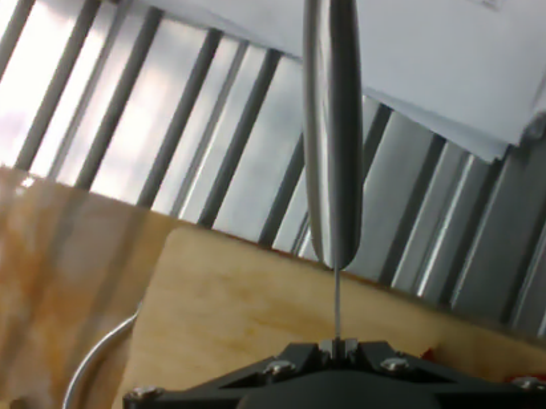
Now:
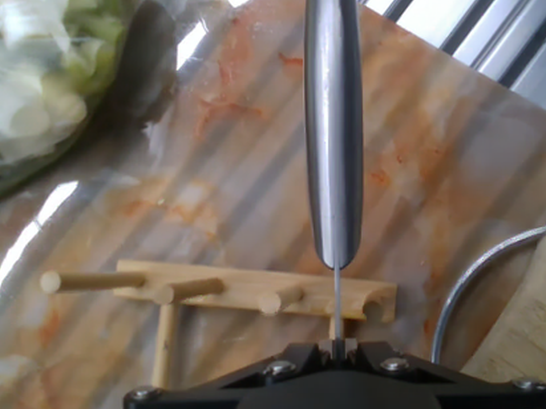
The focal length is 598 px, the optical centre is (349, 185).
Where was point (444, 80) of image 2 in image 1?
[24, 196]
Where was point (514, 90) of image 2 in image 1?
[93, 191]
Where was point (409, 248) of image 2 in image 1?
[28, 361]
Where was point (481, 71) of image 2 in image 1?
[58, 179]
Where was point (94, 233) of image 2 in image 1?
out of view
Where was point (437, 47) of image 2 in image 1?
[12, 166]
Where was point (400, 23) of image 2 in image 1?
out of view
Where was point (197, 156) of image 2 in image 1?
out of view
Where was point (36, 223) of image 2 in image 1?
out of view
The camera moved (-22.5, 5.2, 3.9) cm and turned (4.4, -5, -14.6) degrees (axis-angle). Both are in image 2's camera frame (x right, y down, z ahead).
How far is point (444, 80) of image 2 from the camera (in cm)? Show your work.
Match in image 1: (24, 196)
Lens distortion: small
Without the rotation = (24, 196) rotated by (-4.4, 5, 14.6) degrees = (90, 168)
Parallax in x = 90 − 444 = -354 px
Pixels from centre = 90 − 349 = -259 px
Depth = (focal length × move right − pixels from centre × move ahead) ÷ parallax = (598 × (-22.5) − (-259) × 3.9) ÷ (-354) = (-13455 − (-1010.1)) ÷ (-354) = -12444.9 ÷ (-354) = 35.2 cm
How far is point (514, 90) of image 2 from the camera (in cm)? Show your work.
Match in image 1: (93, 191)
Lens distortion: small
Without the rotation = (93, 191) rotated by (-4.4, 5, 14.6) degrees = (153, 179)
Parallax in x = 153 − 514 = -361 px
Pixels from centre = 153 − 349 = -196 px
Depth = (focal length × move right − pixels from centre × move ahead) ÷ parallax = (598 × (-22.5) − (-196) × 3.9) ÷ (-361) = (-13455 − (-764.4)) ÷ (-361) = -12690.6 ÷ (-361) = 35.2 cm
